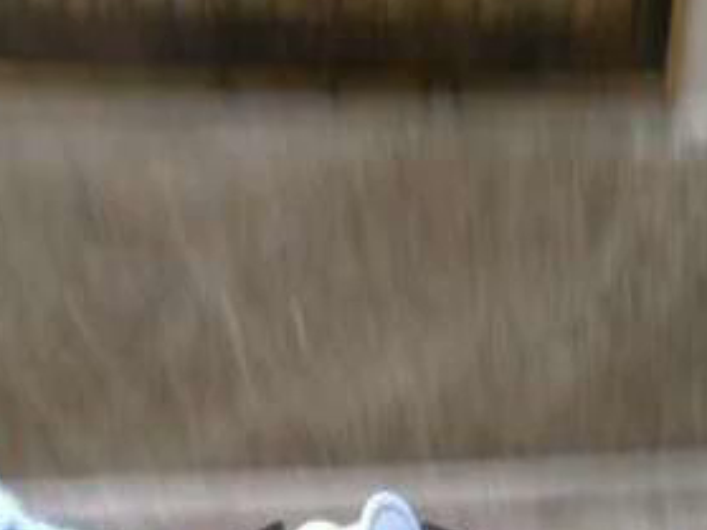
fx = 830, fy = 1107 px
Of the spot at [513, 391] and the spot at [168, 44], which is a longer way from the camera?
the spot at [513, 391]
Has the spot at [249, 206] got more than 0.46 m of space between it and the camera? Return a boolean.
false
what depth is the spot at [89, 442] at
0.340 m
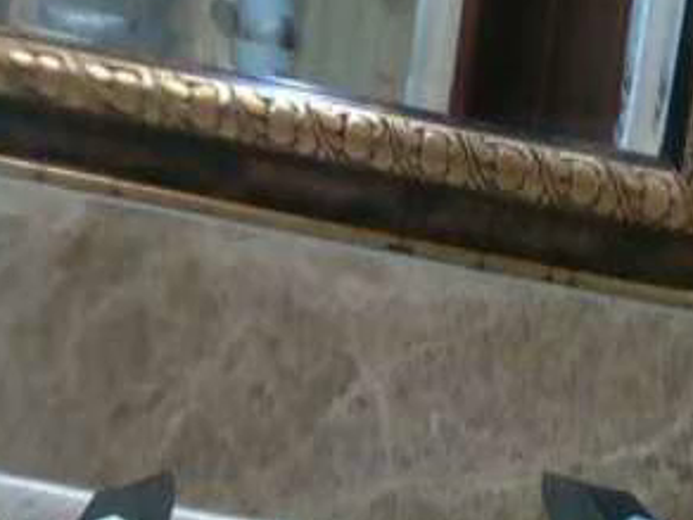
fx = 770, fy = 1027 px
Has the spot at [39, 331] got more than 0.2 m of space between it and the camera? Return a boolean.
true
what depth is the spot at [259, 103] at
0.389 m
